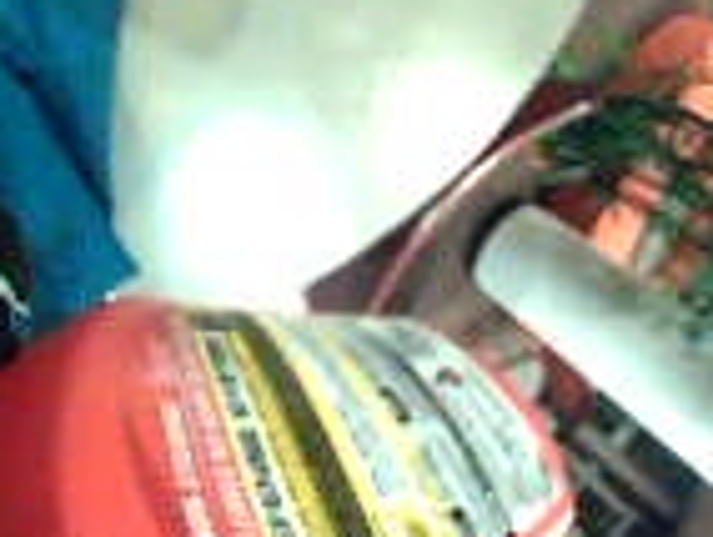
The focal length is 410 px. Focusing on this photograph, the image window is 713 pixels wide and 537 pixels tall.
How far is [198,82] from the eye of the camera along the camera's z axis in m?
0.223

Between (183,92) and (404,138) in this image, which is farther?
(404,138)

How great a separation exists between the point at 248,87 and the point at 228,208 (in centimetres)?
8.6

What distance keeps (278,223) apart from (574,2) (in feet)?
1.181

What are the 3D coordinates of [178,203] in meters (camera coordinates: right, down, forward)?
(-0.122, -0.041, 0.263)

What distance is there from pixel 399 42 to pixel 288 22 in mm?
86

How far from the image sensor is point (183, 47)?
0.205 metres

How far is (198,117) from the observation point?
23.6 cm

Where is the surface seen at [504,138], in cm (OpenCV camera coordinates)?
(14.8, -13.1, 38.2)

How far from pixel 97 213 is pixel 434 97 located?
26.0 cm

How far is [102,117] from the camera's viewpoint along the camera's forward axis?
0.627ft

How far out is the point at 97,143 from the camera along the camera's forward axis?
197mm

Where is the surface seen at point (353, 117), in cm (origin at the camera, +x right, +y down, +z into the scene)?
(-0.3, -11.0, 28.8)

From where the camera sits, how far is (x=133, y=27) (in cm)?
18.4

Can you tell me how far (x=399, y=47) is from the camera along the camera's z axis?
26.8cm

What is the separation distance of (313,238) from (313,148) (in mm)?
78

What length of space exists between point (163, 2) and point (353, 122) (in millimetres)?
159

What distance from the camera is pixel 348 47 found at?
0.252m

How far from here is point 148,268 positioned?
0.279m

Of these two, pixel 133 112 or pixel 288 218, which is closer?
pixel 133 112

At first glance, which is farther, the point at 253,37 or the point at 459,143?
the point at 459,143
